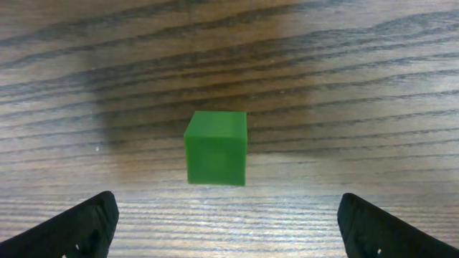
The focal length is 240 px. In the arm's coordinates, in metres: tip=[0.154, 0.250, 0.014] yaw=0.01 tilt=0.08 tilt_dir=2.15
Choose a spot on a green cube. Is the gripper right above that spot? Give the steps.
Green cube: at (216, 147)
Going straight down, the gripper lands at: (230, 193)
Gap right in the image ≈ -0.006 m
Gap up in the image ≈ 0.022 m
Image right, in the arm's axes = (cos(yaw), sin(yaw)) = (cos(0.01), sin(0.01)) = (1.000, 0.010)
Image up, in the arm's axes = (-sin(yaw), cos(yaw)) = (-0.010, 1.000)
Move = gap right × image right + gap up × image up = -0.006 × (1.000, 0.010) + 0.022 × (-0.010, 1.000) = (-0.006, 0.022) m
New position = tip + move = (0.154, 0.250) + (-0.006, 0.022) = (0.148, 0.272) m
Length of the move = √((-0.006)² + 0.022²) = 0.023 m
Lined up (within 0.02 m)? 0.023 ≥ 0.02, so no
